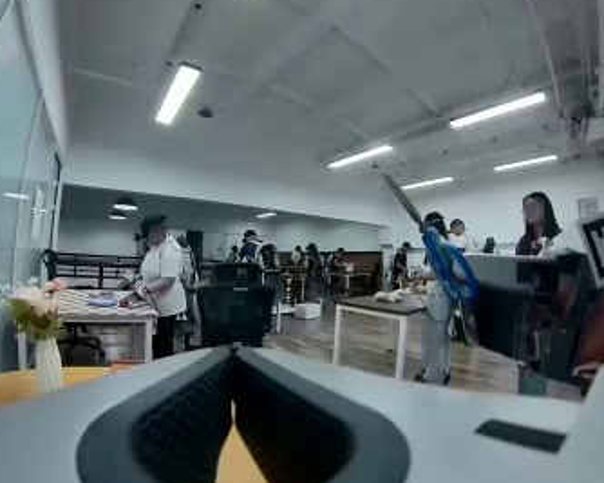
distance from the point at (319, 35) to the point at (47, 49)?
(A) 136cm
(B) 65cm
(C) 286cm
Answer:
(C)
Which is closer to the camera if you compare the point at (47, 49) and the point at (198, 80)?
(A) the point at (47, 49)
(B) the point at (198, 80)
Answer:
(A)
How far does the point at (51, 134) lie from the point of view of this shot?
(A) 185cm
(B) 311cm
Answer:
(A)
